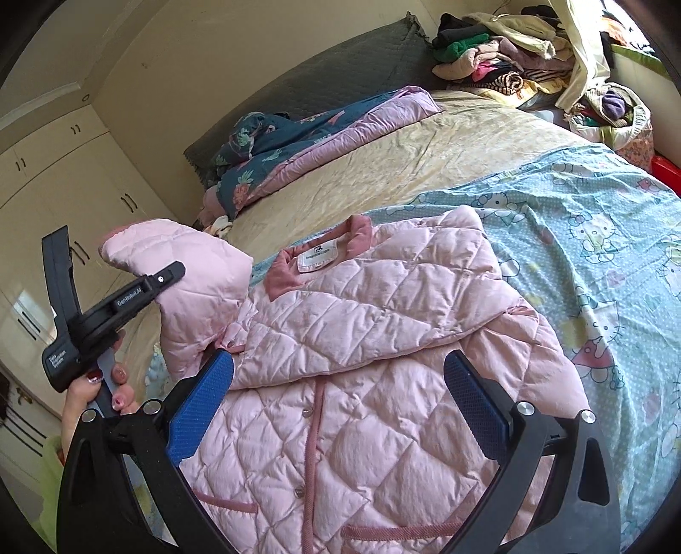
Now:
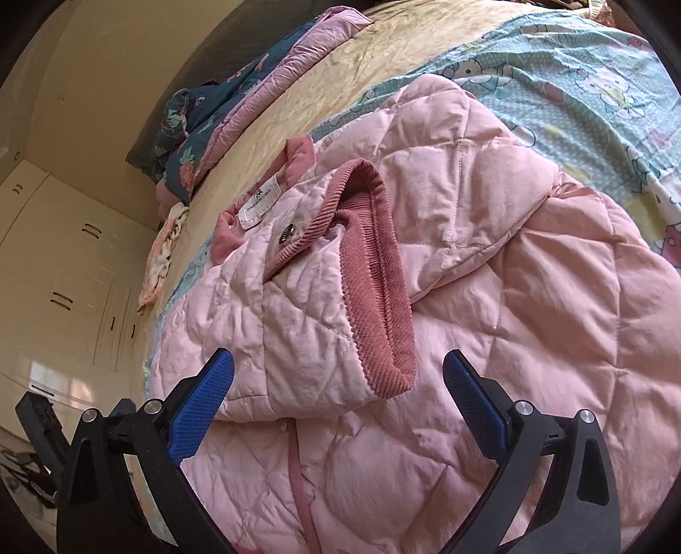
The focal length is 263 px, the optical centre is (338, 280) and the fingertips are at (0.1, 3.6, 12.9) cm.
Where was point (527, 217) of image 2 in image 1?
[486, 322]
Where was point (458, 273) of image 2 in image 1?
[440, 342]
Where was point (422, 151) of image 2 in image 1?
[443, 270]
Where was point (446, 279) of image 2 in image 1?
[433, 344]
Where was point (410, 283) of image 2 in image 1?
[414, 341]
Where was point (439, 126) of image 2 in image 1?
[457, 257]
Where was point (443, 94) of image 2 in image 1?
[468, 232]
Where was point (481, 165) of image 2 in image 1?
[471, 289]
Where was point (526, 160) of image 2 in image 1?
[498, 289]
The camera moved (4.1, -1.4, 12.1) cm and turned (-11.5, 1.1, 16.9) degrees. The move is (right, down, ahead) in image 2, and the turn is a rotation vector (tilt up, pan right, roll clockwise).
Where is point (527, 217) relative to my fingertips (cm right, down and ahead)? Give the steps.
Same point in image 1: (486, 322)
Lens distortion: too large to triangulate
Depth ≈ 11.1 cm
Right of the camera ≈ 10.1 cm
Down from the camera ≈ -3.4 cm
Offset = (right, down, depth) − fingertips = (10.1, -3.4, 11.1) − (0.1, 3.6, 12.9) = (10.0, -7.0, -1.8) cm
Would closing now pinch that exact spot? no
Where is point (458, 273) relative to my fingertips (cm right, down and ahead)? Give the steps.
Same point in image 1: (440, 342)
Lens distortion: too large to triangulate
Depth ≈ 13.1 cm
Right of the camera ≈ 6.4 cm
Down from the camera ≈ -0.4 cm
Offset = (right, down, depth) − fingertips = (6.4, -0.4, 13.1) − (0.1, 3.6, 12.9) = (6.3, -4.0, 0.2) cm
Would closing now pinch that exact spot? no
